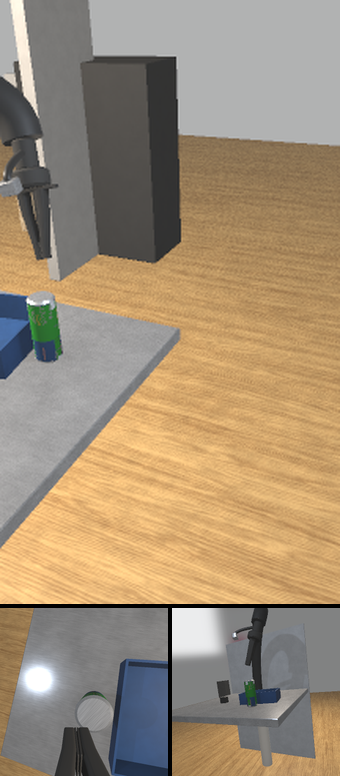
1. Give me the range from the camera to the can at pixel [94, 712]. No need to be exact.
21 cm
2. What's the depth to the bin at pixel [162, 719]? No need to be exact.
33 cm
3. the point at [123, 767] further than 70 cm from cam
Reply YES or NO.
NO
